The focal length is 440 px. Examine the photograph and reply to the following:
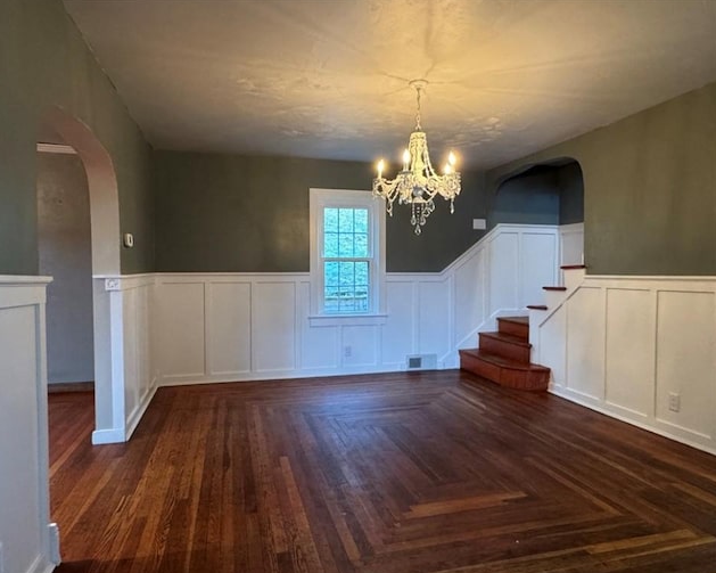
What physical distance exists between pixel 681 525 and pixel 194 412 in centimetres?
343

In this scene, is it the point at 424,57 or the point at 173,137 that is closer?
the point at 424,57

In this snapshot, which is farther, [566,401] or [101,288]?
[566,401]

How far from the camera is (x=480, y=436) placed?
327cm

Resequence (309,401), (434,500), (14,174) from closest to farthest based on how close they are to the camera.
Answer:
(14,174)
(434,500)
(309,401)

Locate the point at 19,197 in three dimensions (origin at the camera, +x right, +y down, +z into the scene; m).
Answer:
(-1.25, -0.33, 1.62)

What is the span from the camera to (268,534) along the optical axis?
2.05m

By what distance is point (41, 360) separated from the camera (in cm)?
177

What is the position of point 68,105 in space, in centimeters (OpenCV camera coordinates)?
(-142, -89, 215)

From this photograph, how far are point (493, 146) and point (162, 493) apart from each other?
4.09m

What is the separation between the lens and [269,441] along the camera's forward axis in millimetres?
3160

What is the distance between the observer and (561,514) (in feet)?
7.30

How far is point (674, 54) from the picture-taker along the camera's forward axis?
8.42 ft

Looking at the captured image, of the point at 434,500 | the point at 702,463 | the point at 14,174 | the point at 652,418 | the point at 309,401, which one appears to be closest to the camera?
the point at 14,174

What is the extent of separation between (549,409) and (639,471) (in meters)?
1.22

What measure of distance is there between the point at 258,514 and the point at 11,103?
6.73 feet

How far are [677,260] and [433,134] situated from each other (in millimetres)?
2205

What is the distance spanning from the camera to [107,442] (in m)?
3.12

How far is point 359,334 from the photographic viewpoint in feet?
17.3

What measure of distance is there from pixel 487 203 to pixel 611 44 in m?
3.21

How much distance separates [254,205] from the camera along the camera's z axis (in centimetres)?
493

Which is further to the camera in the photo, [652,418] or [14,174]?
[652,418]

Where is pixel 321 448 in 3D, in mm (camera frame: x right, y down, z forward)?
(-254, 1122, 3046)
